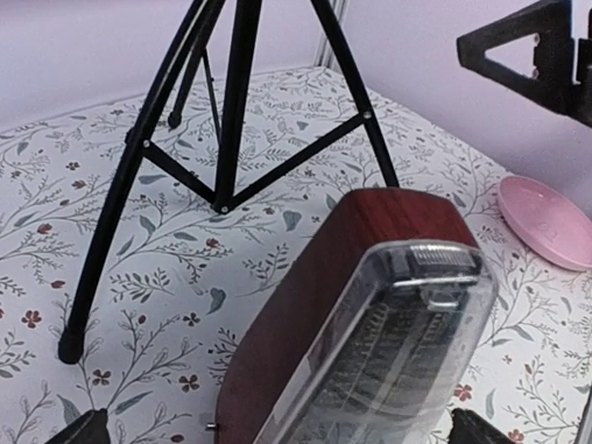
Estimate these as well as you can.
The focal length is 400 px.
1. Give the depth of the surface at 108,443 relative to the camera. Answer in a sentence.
The surface at 108,443 lies at roughly 87 millimetres from the camera.
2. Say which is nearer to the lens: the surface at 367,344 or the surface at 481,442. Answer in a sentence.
Measured from the camera, the closer of the surface at 367,344 and the surface at 481,442 is the surface at 481,442.
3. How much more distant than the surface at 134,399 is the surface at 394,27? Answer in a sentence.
The distance from the camera to the surface at 394,27 exceeds that to the surface at 134,399 by 516 millimetres.
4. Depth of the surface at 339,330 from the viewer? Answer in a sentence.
The surface at 339,330 sits 96 millimetres from the camera.
